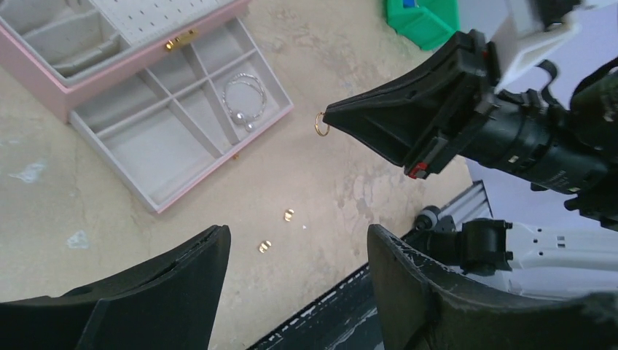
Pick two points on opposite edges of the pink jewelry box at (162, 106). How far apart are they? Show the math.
Real span ≈ 25.6 cm
Opposite edges: (46, 106), (292, 106)
Span in the image = 292 - 46 = 246 px
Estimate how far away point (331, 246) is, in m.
0.460
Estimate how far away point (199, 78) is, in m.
0.359
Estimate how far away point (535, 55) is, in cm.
17.7
